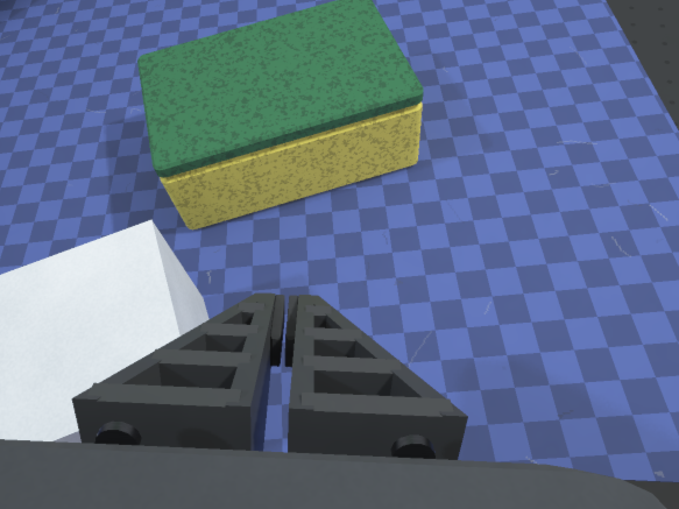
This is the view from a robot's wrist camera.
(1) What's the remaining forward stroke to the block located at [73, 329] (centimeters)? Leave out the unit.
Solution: 1.6
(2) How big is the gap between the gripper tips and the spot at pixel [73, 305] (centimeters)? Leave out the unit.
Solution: 6.3
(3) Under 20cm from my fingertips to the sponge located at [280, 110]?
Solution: Yes
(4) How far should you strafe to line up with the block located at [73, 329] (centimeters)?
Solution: left by 5.5
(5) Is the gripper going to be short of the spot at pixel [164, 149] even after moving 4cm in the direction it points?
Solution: Yes
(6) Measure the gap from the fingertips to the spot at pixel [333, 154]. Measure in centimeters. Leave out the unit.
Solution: 9.4
